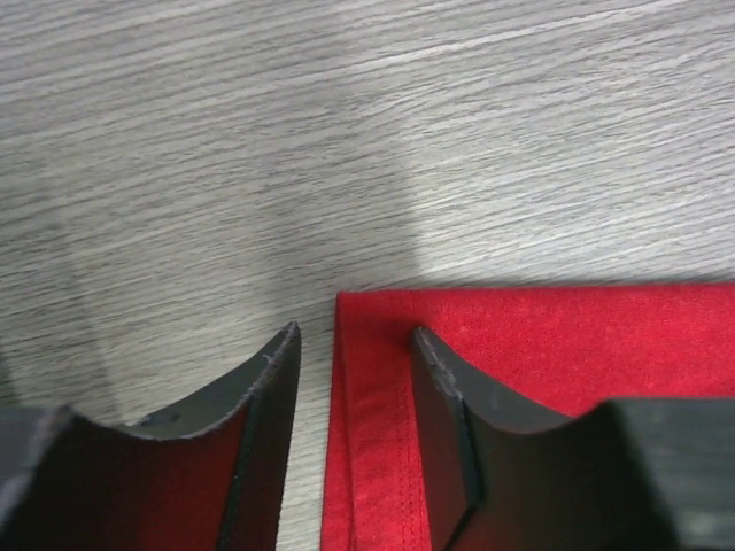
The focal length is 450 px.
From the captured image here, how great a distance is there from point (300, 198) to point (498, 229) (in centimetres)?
6.8

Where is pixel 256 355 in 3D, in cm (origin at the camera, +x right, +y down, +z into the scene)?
(-2.8, 2.0, 11.4)

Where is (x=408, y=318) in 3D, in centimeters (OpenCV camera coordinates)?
(1.3, 1.4, 15.3)

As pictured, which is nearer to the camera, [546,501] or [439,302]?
[546,501]

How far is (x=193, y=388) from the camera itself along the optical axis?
0.156 metres

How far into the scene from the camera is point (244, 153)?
0.146 m

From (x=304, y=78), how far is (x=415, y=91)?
0.117ft

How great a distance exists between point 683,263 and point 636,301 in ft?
0.072

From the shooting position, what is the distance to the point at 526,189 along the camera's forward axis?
15.2cm

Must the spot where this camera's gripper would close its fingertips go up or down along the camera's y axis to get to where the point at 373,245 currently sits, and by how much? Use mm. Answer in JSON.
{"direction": "up", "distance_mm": 29}

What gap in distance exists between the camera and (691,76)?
149mm

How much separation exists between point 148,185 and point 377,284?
0.267 feet

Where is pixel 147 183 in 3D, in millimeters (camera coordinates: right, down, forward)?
(-72, -31, 146)

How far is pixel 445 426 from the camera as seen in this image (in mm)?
84

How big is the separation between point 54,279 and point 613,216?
19.1cm

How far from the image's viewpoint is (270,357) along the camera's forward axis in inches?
4.45

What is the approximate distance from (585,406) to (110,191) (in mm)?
177

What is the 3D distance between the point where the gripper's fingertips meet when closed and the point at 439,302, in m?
0.029

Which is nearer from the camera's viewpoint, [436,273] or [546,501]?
[546,501]

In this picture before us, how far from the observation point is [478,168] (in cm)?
15.0

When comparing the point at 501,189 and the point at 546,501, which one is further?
the point at 501,189

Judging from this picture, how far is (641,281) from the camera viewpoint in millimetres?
159

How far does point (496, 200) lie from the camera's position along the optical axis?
0.152m

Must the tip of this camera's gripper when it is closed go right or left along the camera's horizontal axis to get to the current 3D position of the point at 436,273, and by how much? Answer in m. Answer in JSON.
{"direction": "right", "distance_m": 0.027}

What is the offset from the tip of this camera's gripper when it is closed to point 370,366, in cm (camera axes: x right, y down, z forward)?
(0.4, 1.2, 0.7)
